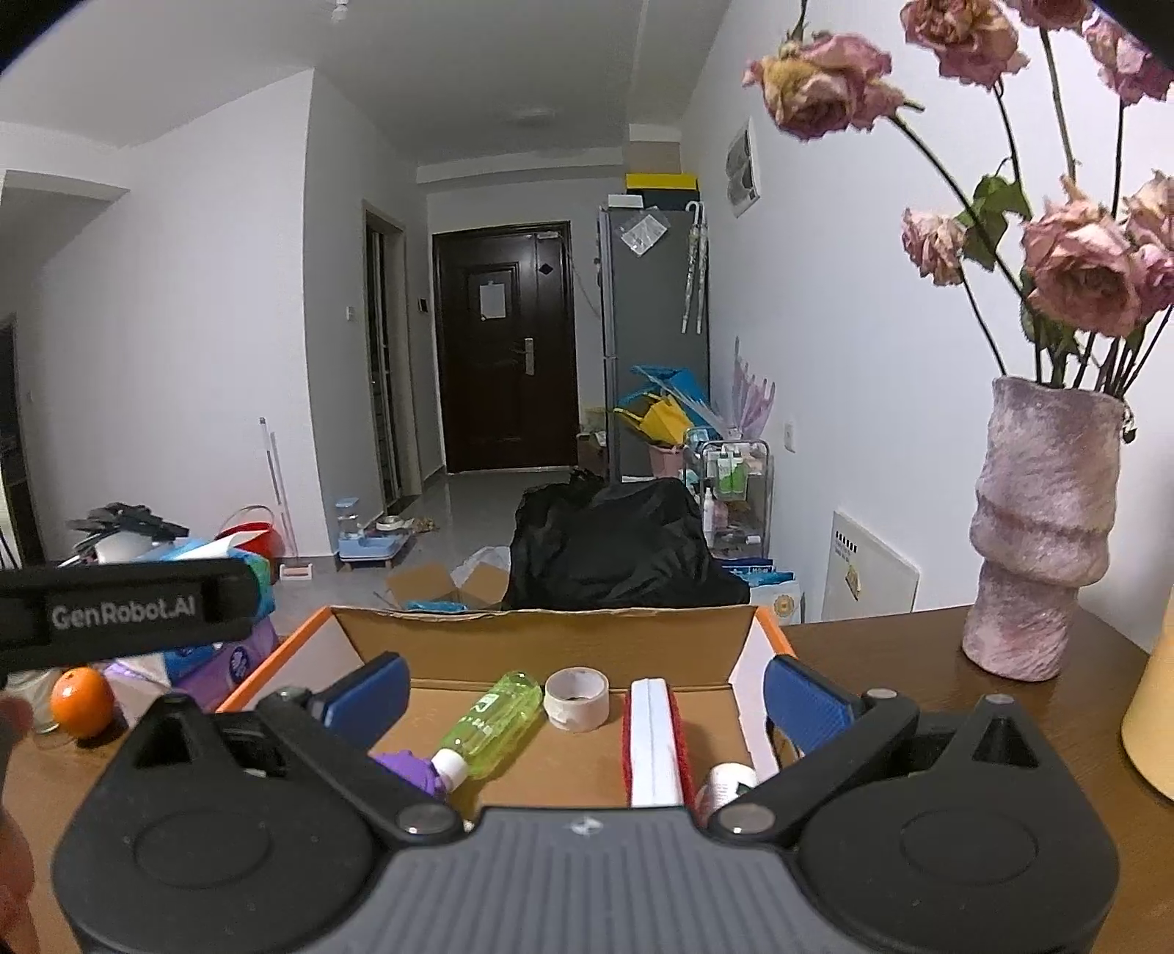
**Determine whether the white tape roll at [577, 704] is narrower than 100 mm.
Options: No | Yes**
Yes

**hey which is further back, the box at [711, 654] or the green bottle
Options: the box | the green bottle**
the box

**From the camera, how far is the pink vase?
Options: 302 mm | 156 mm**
302 mm

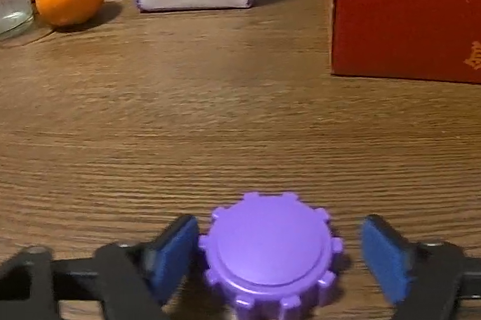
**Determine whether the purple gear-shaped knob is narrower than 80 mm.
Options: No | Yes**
Yes

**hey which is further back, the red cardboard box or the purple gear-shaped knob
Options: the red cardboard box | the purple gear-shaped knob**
the red cardboard box

